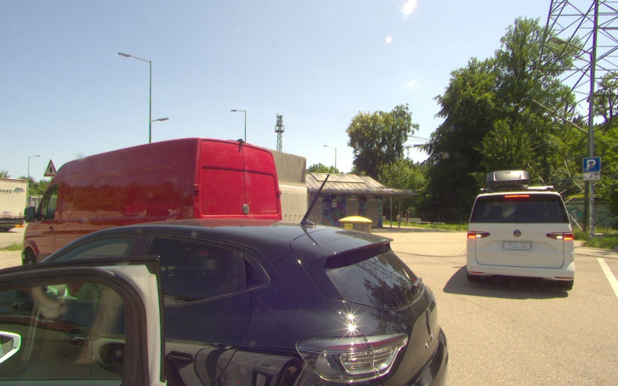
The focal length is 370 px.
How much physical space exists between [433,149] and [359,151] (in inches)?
682

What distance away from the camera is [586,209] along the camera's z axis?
30.5m

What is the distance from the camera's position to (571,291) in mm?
6636

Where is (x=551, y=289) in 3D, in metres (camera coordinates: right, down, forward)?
(4.80, 1.82, 7.11)

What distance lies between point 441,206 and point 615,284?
48.7m

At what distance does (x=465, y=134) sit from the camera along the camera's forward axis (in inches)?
2081

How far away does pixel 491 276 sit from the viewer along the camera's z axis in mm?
7044

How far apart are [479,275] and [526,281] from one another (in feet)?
5.07

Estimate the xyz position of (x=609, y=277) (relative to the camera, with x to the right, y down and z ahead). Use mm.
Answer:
(7060, 1887, 8480)

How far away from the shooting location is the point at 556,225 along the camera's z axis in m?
6.62

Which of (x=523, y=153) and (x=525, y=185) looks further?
(x=523, y=153)

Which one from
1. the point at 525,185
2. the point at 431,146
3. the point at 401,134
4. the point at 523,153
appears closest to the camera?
the point at 525,185

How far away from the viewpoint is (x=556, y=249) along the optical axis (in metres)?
6.59

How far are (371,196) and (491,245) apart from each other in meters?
23.3

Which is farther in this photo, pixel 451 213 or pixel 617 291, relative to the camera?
pixel 451 213

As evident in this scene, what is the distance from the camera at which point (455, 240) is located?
19.0 meters

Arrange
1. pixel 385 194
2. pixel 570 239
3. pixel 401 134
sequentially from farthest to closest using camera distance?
pixel 401 134, pixel 385 194, pixel 570 239

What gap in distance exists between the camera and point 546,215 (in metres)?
6.69

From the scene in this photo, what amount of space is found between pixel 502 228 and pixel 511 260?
59cm

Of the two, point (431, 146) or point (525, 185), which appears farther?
point (431, 146)

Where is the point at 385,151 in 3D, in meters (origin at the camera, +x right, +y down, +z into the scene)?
(14.33, -7.07, 66.95)

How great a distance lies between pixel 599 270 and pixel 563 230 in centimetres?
436

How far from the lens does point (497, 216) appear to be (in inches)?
285
